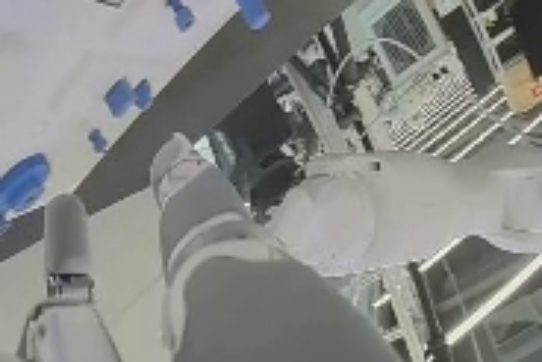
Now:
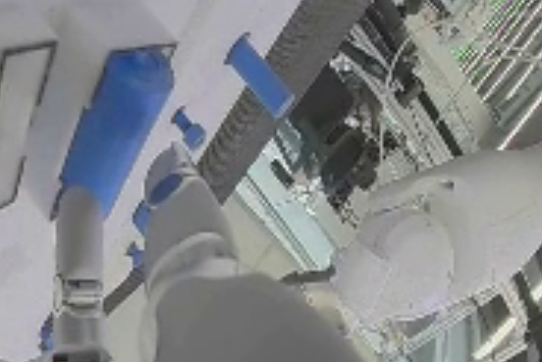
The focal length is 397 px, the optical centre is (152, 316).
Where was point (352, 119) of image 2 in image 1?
[287, 147]
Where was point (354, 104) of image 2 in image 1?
[292, 136]
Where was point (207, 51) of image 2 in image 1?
out of view
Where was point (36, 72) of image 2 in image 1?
out of view
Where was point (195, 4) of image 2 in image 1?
out of view
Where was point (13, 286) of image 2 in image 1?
out of view
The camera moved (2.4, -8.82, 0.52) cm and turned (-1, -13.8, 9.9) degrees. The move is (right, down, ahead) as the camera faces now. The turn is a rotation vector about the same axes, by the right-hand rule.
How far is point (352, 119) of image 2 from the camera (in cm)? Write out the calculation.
Match in image 1: (287, 147)
Lens distortion: too large to triangulate
Depth ≈ 143.7 cm
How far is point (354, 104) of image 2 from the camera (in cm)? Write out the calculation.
Match in image 1: (292, 136)
Lens distortion: too large to triangulate
Depth ≈ 140.5 cm
